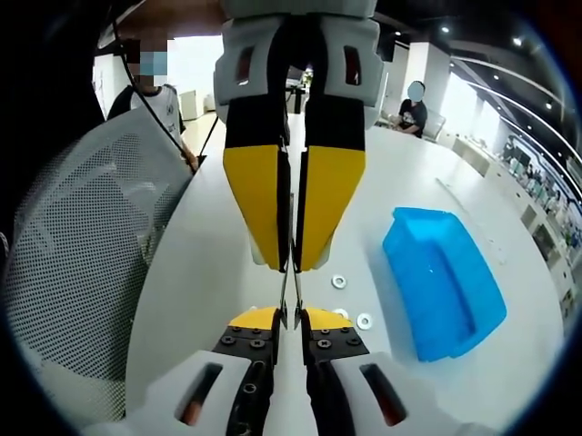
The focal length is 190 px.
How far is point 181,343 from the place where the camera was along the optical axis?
11.7 cm

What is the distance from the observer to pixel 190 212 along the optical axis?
23.3cm

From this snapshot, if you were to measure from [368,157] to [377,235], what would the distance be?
0.892 feet

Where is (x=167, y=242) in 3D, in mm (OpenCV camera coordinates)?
(-148, 24, 192)

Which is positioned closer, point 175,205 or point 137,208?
point 137,208

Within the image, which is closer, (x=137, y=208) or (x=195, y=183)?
(x=137, y=208)

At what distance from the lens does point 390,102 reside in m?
2.796

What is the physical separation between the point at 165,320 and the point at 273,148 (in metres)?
0.170

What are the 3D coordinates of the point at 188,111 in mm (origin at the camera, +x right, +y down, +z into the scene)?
(-2203, -2347, 3134)

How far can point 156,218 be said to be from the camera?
8.72 inches

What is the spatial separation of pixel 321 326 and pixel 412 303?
0.124m

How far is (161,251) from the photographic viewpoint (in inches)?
7.14

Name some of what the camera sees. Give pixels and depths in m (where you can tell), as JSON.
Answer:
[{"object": "blue container", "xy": [406, 247], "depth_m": 0.171}, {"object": "thin tweezers", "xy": [296, 289]}]

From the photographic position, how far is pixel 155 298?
141 millimetres

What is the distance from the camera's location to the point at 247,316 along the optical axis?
8.9 centimetres

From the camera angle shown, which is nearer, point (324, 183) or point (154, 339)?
point (324, 183)

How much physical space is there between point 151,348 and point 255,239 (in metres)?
0.154

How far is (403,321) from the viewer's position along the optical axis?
14.8 cm
